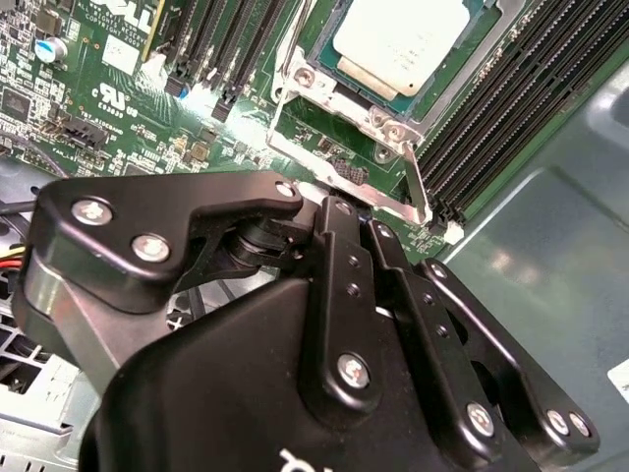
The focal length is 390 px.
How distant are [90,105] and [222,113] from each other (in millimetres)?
60

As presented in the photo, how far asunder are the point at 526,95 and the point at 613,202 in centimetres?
5.8

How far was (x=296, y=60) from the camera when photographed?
160 millimetres

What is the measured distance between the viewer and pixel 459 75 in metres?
0.165

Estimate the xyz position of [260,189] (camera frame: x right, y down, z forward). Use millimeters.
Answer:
(-15, -13, 114)

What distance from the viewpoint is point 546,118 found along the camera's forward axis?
175mm

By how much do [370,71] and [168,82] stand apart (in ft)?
0.264

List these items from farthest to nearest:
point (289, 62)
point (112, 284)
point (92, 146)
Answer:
point (92, 146), point (289, 62), point (112, 284)

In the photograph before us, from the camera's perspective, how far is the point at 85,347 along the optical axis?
6.9 centimetres

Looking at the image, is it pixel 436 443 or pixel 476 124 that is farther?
pixel 476 124

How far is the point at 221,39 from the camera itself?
0.157 meters

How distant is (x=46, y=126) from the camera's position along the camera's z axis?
7.12 inches

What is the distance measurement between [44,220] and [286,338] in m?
0.048

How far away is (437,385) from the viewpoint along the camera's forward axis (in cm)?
7.5

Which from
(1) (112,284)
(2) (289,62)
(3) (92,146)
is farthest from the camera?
(3) (92,146)

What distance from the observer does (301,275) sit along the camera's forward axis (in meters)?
0.106

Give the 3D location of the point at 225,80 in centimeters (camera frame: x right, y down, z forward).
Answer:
(-3.7, -6.5, 16.5)

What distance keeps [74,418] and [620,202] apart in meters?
0.241

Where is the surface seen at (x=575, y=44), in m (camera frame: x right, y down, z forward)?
(0.108, -0.078, 0.158)

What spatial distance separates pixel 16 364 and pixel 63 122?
4.60 inches

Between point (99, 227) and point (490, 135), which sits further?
point (490, 135)

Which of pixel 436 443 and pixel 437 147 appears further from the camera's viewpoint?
pixel 437 147

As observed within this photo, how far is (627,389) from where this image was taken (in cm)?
11.4
